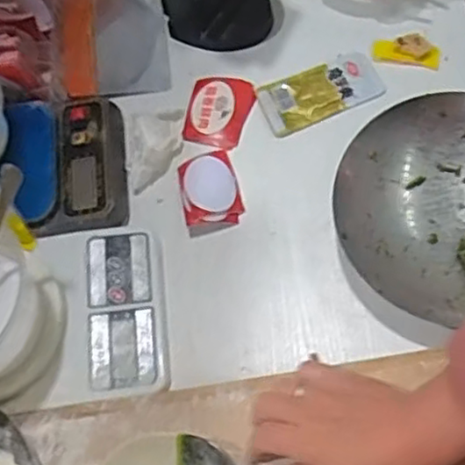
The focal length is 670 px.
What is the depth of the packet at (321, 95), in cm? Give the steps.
Edge pixels: (264, 115), (377, 73)
Real size ≈ 12.5 cm
Apparent size = √((377 − 264)² + (115 − 73)²) = 121 px
Distance from the camera = focal length × real size / apparent size = 670 × 12.5 / 121 = 69.2 cm
